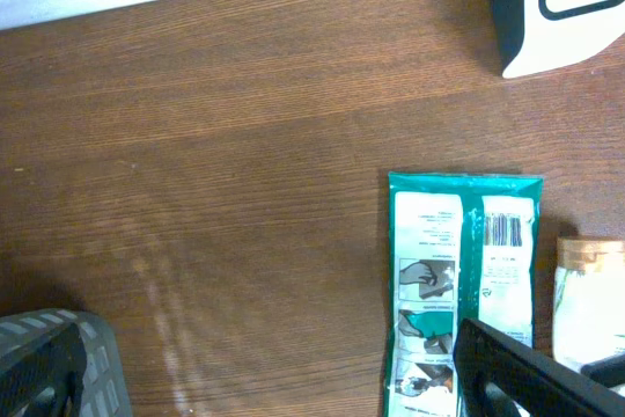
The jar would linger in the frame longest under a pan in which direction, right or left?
Right
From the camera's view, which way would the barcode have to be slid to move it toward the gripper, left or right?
Left
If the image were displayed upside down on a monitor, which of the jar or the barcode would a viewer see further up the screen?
The jar
